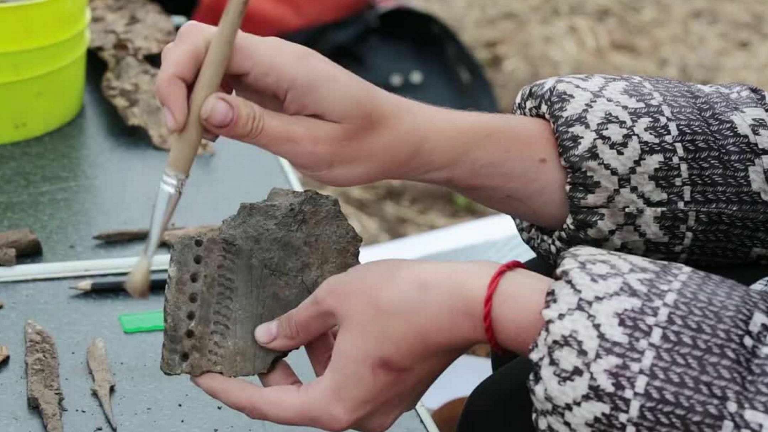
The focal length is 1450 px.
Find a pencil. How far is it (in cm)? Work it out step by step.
Pixel: (114, 285)
Edges: (69, 287), (166, 282)
Apparent size = sqrt((166 - 69)**2 + (287 - 282)**2) = 97 px
True size ~ 7.2 cm
Distance from the camera = focal length * true size / apparent size = 1450 * 7.2 / 97 = 107.6 cm
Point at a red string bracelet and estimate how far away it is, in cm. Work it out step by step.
Pixel: (490, 300)
Edges: (491, 348), (504, 264)
Apparent size = sqrt((504 - 491)**2 + (348 - 264)**2) = 85 px
True size ~ 4.9 cm
Distance from the camera = focal length * true size / apparent size = 1450 * 4.9 / 85 = 83.6 cm
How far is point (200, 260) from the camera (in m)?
0.91
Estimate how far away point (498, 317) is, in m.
0.83
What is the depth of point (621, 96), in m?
0.94
